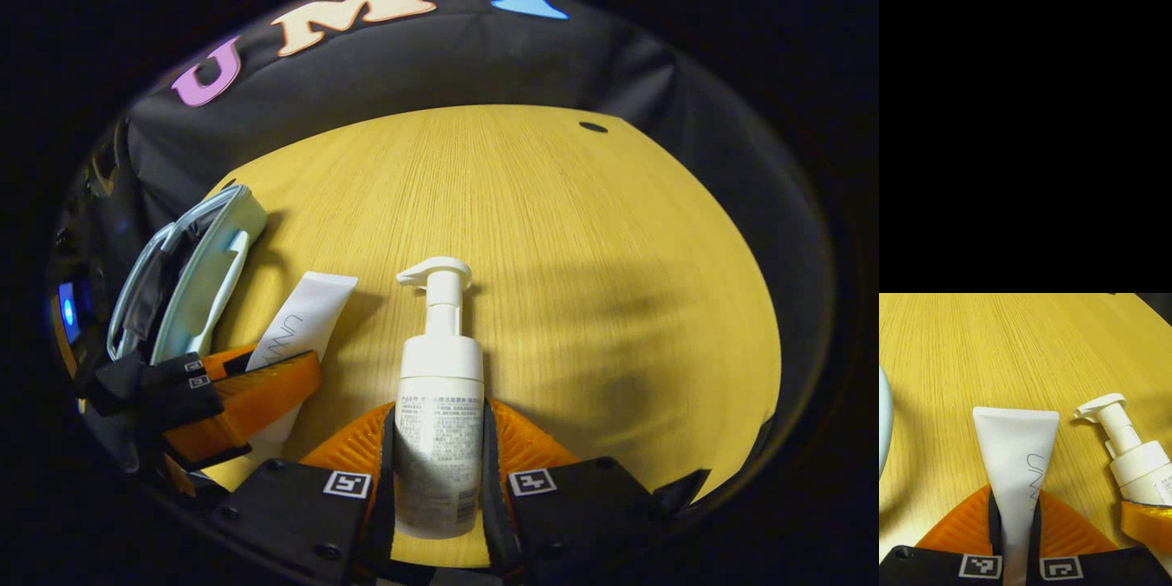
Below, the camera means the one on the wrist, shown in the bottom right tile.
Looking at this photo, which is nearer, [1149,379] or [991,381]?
[991,381]

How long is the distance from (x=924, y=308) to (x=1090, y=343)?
8.78 inches

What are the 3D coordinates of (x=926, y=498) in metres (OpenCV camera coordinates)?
(-0.064, 0.047, 0.148)

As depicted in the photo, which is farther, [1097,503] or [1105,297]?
[1105,297]

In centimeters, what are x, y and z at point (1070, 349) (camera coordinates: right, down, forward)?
(5.6, -12.1, 26.8)

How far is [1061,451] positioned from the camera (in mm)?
195

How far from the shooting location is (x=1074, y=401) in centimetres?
22.6

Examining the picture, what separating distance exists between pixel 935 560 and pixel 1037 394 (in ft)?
0.586

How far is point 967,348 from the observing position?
8.78 inches

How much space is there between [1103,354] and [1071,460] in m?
0.179

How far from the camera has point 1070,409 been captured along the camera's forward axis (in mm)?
219

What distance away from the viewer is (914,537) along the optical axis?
0.132 metres

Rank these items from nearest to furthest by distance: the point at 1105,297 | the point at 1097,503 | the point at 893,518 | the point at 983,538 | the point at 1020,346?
the point at 983,538
the point at 893,518
the point at 1097,503
the point at 1020,346
the point at 1105,297

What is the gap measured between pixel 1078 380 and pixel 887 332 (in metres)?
0.218

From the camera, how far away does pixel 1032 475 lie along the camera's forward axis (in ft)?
0.453

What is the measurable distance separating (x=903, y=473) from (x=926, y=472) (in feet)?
0.053

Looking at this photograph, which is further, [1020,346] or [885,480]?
[1020,346]

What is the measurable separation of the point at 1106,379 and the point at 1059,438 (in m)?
0.114

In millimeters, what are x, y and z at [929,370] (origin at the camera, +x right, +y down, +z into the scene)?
(-88, -68, 197)

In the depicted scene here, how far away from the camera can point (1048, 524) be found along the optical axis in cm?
11.2

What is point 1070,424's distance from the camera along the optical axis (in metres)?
0.211

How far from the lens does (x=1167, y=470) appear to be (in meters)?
0.159

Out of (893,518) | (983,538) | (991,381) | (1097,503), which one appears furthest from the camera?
(991,381)
